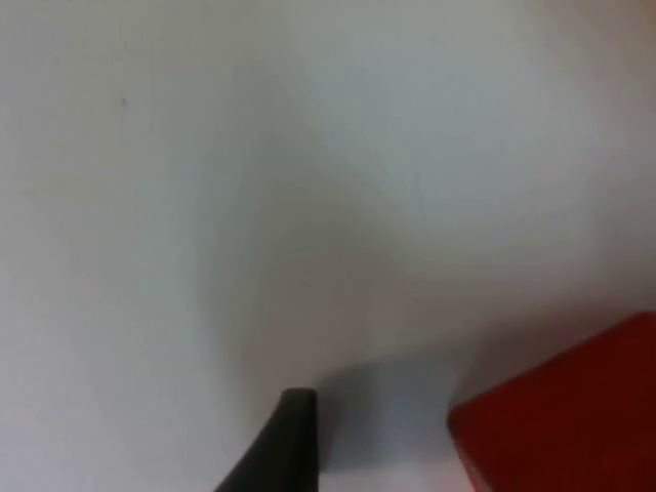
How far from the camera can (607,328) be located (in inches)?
5.03

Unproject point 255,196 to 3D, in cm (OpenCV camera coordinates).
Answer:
(-1.4, -1.1, 11.2)

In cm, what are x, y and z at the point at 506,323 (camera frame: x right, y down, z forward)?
(3.4, 1.3, 12.4)

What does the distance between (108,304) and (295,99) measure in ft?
0.160

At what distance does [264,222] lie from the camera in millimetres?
113

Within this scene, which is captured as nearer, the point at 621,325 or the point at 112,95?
the point at 112,95

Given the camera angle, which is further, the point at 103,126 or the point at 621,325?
the point at 621,325

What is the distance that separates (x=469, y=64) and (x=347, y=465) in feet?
0.261

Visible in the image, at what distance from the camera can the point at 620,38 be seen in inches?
4.60

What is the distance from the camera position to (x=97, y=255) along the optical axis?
109 millimetres

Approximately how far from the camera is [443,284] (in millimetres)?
120

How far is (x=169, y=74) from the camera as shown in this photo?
0.347 feet

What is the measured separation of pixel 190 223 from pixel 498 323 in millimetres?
62

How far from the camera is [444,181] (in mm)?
117

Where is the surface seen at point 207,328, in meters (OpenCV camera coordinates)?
(-0.023, 0.013, 0.115)

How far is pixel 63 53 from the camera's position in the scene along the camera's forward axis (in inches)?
4.04

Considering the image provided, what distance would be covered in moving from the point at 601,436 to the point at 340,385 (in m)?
0.046

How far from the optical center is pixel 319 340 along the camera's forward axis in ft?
0.389
